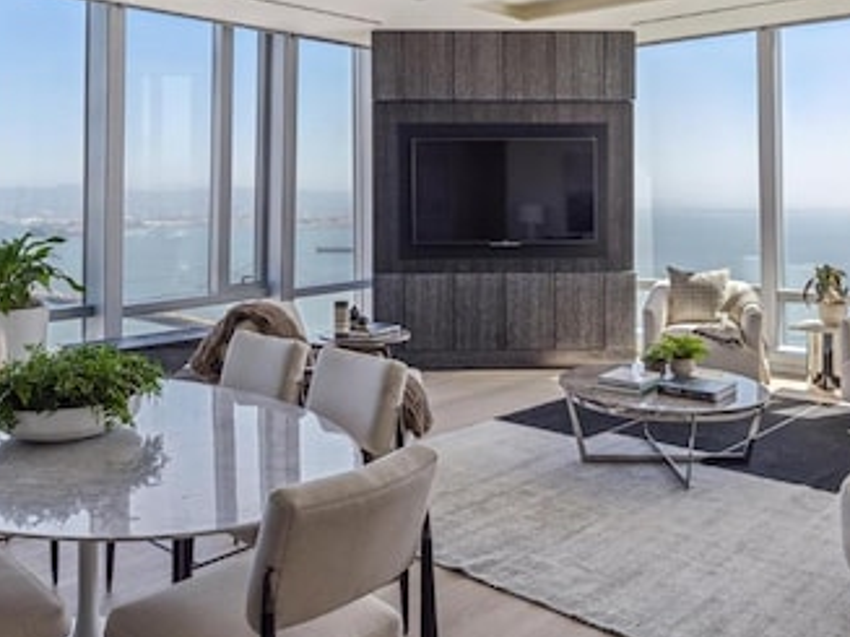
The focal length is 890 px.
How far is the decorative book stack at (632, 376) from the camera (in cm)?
437.9
